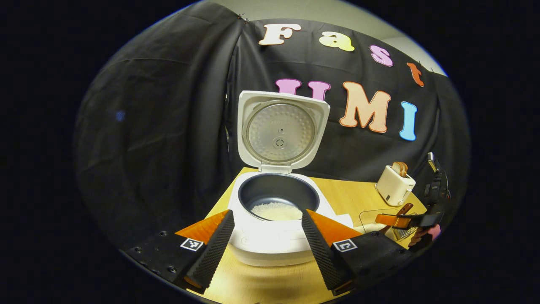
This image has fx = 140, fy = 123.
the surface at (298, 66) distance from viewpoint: 58.4 centimetres
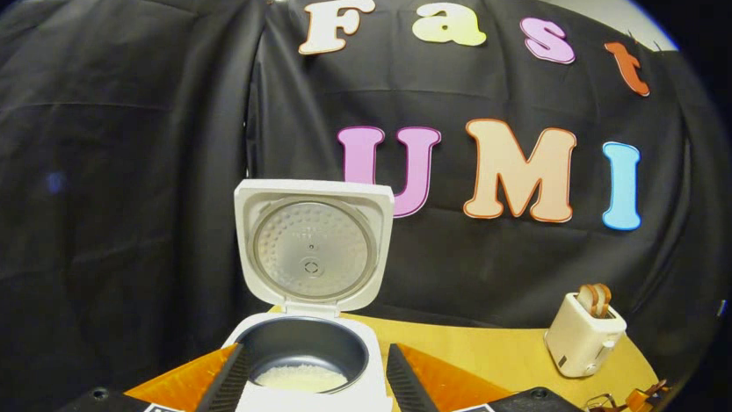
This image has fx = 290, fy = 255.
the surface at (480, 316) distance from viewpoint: 72.6 centimetres
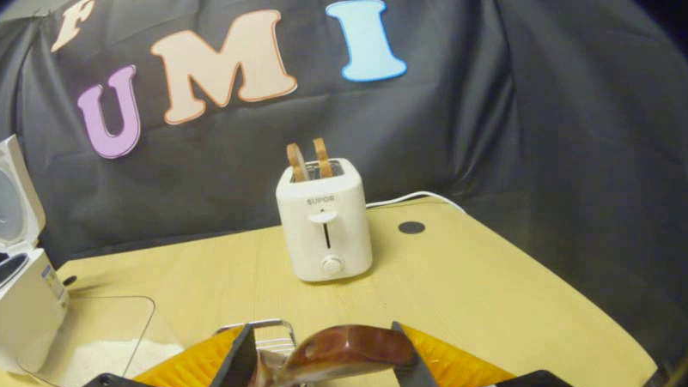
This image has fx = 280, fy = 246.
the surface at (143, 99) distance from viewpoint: 59.7 centimetres
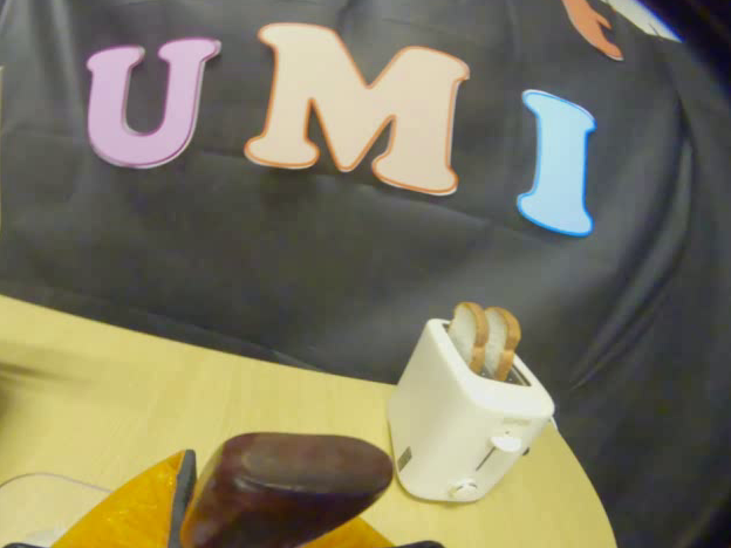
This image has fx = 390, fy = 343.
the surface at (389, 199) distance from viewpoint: 62.6 centimetres
